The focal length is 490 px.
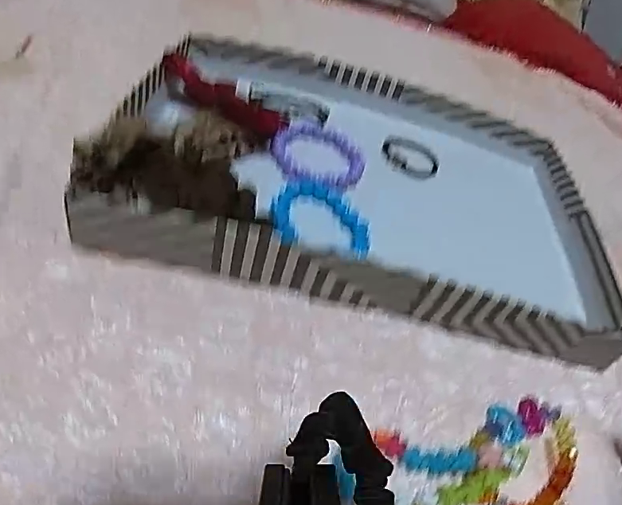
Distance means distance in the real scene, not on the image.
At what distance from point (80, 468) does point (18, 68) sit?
37.4cm

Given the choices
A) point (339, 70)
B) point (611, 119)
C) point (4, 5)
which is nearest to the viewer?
point (339, 70)

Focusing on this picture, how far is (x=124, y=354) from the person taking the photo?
0.671 feet

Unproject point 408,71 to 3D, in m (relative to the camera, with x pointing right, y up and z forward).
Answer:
(0.109, 0.210, 0.527)

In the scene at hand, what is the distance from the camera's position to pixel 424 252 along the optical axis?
0.300 metres

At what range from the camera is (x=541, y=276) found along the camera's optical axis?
1.048ft

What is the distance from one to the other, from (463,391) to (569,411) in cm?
7.4

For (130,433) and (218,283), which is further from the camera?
(218,283)

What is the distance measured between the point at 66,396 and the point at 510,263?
0.928ft

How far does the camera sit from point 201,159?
10.94 inches

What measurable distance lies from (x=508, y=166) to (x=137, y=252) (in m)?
0.328

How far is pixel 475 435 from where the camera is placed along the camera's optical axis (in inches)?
8.61

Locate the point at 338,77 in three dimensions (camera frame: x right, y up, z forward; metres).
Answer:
(0.023, 0.148, 0.395)

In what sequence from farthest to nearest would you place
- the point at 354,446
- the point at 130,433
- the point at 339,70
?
the point at 339,70 → the point at 130,433 → the point at 354,446

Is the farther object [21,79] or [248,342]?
[21,79]

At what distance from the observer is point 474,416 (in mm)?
226

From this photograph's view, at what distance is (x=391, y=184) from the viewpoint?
34.1 cm

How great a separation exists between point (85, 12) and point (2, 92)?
205mm

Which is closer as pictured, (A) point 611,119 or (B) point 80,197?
(B) point 80,197

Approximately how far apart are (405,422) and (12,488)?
17.6cm

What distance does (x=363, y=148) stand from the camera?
0.366 meters

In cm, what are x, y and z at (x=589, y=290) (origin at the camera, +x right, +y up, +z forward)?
(19.8, -1.8, 30.9)

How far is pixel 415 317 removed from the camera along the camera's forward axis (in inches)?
10.04
